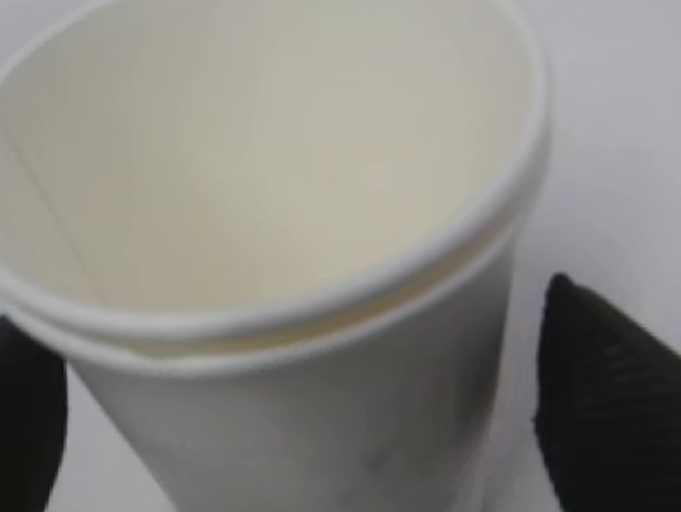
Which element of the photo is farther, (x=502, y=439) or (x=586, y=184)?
(x=586, y=184)

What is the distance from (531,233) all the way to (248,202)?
87 mm

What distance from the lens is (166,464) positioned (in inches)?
4.05

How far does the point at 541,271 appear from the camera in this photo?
0.19 metres

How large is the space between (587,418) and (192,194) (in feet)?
0.21

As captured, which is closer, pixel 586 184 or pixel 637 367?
pixel 637 367

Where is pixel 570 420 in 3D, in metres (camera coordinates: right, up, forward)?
(0.028, -0.020, 0.107)

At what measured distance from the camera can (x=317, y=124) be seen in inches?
4.88

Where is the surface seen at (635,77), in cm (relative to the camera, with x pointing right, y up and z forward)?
(8.1, 4.9, 23.1)

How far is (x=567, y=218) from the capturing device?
7.80 inches

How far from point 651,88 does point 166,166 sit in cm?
15.4

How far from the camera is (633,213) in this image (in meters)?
0.20

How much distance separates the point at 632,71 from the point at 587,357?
15.4 cm

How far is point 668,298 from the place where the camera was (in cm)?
17.8

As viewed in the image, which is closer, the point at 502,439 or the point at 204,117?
the point at 204,117

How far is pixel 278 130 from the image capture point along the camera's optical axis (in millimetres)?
125

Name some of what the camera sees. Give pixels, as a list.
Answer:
- paper cup (269,297)

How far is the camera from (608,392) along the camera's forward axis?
0.10m
